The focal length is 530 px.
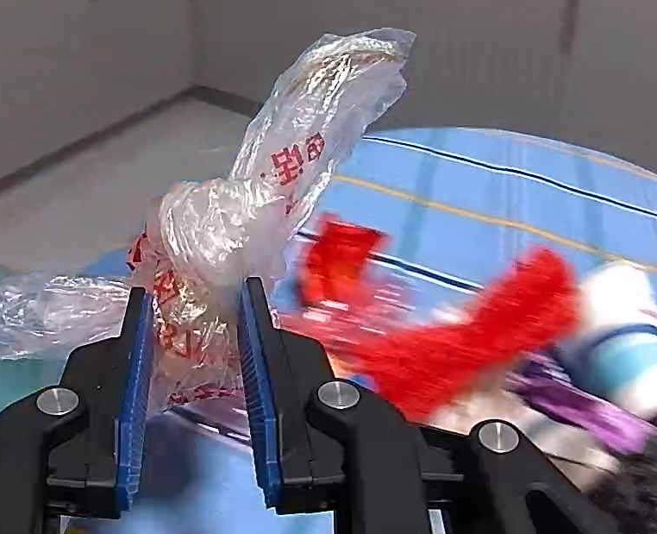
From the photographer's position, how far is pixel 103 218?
4.330 feet

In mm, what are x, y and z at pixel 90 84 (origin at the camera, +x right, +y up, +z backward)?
(-700, 541, -1406)

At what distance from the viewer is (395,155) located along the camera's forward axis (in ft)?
1.499

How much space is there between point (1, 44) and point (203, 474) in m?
1.307

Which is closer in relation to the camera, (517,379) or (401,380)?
(401,380)

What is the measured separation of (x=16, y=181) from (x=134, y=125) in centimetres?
50.8

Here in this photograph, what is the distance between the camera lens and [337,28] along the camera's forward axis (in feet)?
4.836

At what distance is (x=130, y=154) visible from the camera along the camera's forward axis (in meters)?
1.567

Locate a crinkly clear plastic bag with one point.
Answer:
[256,204]

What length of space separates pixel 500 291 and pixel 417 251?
153 millimetres

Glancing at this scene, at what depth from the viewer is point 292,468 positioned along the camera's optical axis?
0.071 m

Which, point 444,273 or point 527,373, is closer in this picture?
point 527,373

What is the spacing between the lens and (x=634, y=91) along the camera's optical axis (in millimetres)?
1179

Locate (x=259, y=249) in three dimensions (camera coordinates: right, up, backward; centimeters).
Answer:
(-1.6, 0.4, -12.6)

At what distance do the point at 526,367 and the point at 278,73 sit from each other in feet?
5.129

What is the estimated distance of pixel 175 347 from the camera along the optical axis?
0.400 feet

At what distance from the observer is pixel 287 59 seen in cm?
162.0

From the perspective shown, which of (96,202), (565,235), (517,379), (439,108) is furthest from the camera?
(439,108)
